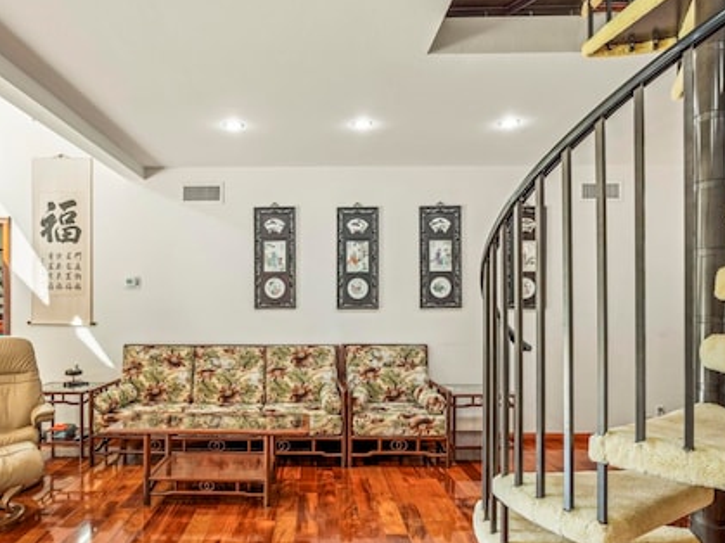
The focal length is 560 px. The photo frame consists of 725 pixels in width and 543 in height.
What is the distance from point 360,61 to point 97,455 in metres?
3.70

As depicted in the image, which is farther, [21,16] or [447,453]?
[447,453]

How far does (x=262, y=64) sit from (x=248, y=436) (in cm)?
235

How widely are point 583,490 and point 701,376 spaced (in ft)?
1.83

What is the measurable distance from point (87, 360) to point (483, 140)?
405 centimetres

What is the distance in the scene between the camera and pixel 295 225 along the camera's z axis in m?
5.32

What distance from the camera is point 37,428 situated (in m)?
3.61

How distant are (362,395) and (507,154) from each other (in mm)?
2482

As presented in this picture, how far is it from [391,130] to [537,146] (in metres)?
1.37

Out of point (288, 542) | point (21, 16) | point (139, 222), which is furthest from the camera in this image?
point (139, 222)

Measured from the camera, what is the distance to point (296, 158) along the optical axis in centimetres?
507

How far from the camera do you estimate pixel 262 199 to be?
209 inches

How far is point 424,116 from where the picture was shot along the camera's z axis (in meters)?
4.05

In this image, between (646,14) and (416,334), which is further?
(416,334)

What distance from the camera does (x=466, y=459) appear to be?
15.5 feet

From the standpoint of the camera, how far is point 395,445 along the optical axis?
4.61m

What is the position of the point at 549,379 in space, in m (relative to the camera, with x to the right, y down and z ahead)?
(1.71, 1.01, 5.35)

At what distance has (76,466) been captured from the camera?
163 inches

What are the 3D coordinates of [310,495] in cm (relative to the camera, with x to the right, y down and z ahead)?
(-35, 151, 367)

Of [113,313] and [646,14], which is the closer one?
[646,14]

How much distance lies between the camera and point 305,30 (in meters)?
2.69

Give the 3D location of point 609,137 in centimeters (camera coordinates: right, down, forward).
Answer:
(204, -110, 502)

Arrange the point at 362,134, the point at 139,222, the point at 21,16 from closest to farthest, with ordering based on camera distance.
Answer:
1. the point at 21,16
2. the point at 362,134
3. the point at 139,222
